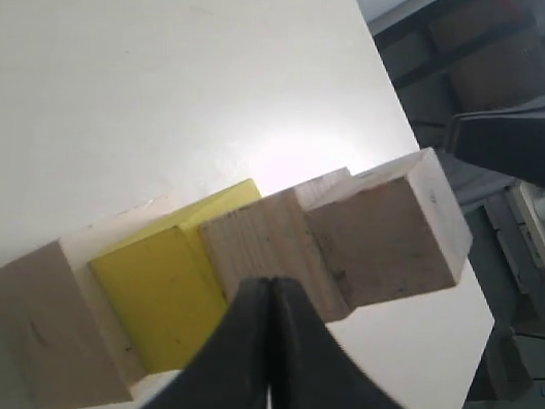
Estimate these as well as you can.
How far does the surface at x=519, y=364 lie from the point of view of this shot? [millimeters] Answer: Maybe 2412 millimeters.
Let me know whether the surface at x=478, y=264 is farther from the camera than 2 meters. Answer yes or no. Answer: yes
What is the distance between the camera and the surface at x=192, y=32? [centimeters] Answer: 48.6 centimeters from the camera.
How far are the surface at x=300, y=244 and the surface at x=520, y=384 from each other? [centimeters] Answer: I'd say 253.6 centimeters.
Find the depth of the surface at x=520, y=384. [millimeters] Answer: 2330 millimeters or so.
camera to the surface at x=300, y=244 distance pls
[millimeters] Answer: Roughly 179 millimeters from the viewpoint.
